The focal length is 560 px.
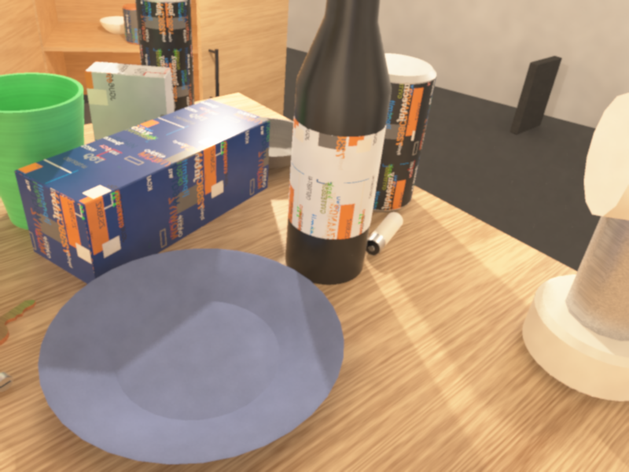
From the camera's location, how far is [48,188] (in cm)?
35.5

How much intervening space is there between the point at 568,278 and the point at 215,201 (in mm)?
268

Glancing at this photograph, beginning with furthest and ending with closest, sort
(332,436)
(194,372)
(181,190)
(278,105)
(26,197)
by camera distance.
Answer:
(278,105), (181,190), (26,197), (194,372), (332,436)

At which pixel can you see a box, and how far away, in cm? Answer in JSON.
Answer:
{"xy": [126, 96], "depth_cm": 50.8}

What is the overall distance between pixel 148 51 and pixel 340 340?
381 mm

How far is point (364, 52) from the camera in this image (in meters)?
0.321

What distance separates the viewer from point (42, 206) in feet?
1.210

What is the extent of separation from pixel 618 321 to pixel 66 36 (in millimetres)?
1888

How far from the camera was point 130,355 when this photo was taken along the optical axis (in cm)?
32.6

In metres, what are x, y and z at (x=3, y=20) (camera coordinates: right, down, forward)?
(-0.816, -0.567, 1.468)

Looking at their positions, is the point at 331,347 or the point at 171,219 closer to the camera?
the point at 331,347

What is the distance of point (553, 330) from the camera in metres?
0.333

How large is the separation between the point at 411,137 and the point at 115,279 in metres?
0.252

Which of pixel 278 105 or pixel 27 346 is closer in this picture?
pixel 27 346

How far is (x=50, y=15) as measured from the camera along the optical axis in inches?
71.31

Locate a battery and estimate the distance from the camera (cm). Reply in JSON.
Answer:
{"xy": [384, 234], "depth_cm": 43.9}

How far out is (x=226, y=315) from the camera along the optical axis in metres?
0.361

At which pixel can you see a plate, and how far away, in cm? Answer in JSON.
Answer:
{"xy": [191, 355], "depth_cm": 33.0}

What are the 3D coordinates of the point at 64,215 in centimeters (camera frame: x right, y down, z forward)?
(-15.9, -1.3, 35.7)

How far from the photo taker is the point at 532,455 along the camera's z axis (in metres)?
0.297
